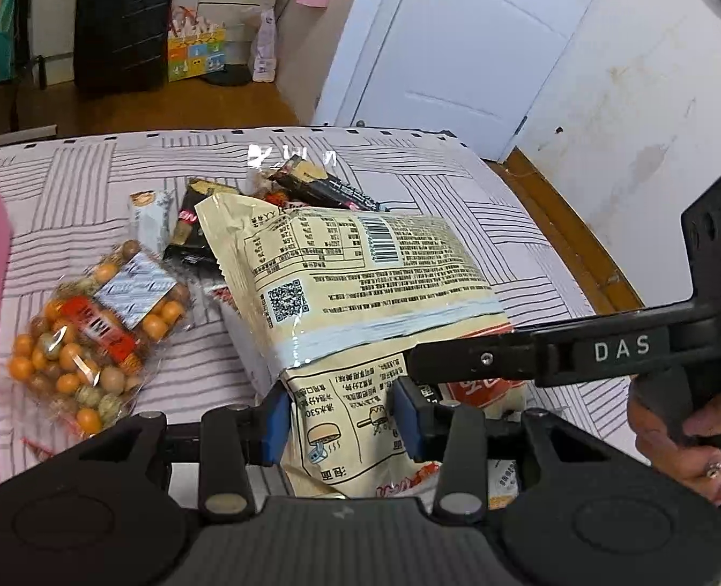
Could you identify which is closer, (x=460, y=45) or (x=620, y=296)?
(x=460, y=45)

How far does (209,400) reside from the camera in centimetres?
24.4

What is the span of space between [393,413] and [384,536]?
9.1 centimetres

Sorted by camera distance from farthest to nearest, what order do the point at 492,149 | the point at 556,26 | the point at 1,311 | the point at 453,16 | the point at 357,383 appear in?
the point at 492,149, the point at 556,26, the point at 453,16, the point at 1,311, the point at 357,383

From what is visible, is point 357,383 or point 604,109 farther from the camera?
point 604,109

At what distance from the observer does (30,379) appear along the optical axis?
0.597 ft

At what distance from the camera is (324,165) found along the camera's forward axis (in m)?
0.45

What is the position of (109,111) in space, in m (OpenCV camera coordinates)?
(-0.883, -0.651, 1.111)

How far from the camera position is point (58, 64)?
1.05m

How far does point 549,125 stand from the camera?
1.55m

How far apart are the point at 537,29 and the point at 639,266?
3.310 ft

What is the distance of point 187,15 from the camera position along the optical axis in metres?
1.22

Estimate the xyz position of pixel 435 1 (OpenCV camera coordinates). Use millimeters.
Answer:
(257, -953, 1047)

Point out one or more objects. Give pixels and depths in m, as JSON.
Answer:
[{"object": "grey-striped bed cover", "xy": [468, 199], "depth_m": 0.507}, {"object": "black suitcase", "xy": [120, 21], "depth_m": 0.945}]

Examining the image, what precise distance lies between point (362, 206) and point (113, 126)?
1174 mm

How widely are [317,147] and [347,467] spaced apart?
0.43 meters

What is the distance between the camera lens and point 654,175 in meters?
1.17

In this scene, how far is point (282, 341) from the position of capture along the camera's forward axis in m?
0.14
